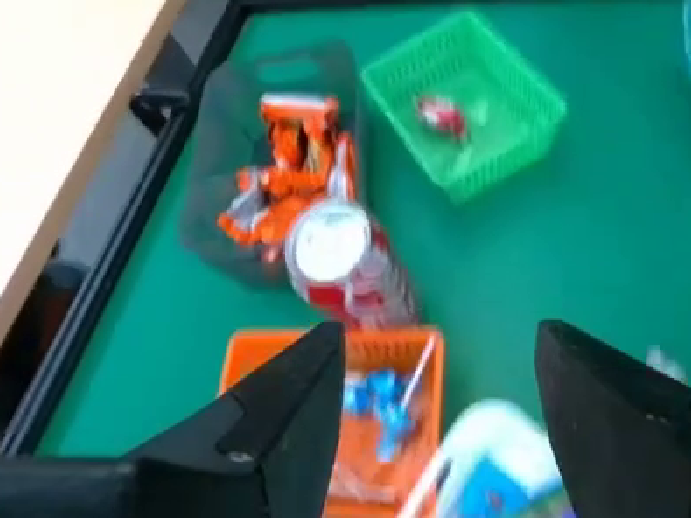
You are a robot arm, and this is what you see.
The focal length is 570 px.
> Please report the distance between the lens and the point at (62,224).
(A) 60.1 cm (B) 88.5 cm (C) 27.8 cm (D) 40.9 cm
(A)
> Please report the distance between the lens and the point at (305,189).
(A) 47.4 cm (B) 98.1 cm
(A)
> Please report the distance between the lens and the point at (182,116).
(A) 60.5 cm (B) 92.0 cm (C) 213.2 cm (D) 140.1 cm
(A)
